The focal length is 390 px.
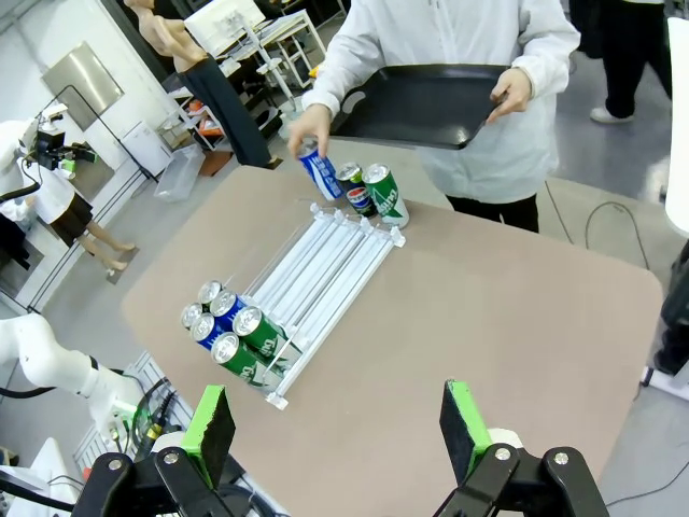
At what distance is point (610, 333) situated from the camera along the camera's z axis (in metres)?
0.470

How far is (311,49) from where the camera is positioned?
3875 millimetres

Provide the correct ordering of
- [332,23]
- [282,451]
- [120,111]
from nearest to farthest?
1. [282,451]
2. [120,111]
3. [332,23]

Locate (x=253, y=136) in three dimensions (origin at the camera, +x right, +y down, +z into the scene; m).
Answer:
(-0.643, -0.929, 2.599)

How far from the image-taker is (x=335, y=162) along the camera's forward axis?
2599mm

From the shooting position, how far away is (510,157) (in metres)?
0.751

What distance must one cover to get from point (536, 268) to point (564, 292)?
6.4 cm

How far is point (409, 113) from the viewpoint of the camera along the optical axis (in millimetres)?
632

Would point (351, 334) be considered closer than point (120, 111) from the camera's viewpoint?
Yes

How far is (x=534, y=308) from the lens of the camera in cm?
54.6

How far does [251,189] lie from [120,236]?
3164mm

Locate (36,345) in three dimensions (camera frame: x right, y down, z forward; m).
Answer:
(-0.703, 0.174, 0.682)

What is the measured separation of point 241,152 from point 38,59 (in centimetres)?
271.5

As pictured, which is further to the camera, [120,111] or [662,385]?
[120,111]

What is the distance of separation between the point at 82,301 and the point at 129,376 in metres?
2.788

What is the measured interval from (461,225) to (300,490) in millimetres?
528

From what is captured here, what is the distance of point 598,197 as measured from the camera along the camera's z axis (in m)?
1.599

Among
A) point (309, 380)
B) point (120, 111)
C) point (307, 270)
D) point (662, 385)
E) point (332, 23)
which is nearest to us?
point (309, 380)

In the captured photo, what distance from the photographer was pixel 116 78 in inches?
134.56

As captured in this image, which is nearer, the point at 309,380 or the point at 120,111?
the point at 309,380

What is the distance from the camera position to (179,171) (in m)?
3.314

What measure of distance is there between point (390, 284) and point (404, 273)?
33 millimetres

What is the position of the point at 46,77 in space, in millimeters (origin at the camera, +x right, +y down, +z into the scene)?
(-3061, -1965, 2821)
